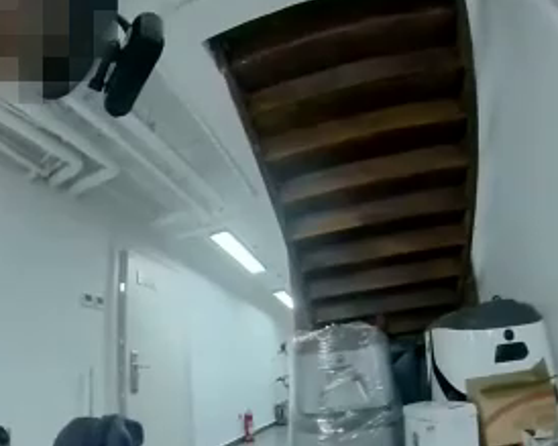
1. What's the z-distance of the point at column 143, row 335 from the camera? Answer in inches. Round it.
87 inches, roughly.
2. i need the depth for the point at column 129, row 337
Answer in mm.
I'd estimate 2049 millimeters.
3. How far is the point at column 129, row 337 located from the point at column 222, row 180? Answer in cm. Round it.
~148 centimeters
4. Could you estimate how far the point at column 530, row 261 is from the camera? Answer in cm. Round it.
About 133 centimeters from the camera.
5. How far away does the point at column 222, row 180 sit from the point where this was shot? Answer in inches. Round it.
Depth: 104 inches.
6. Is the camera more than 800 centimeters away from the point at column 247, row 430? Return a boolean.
False
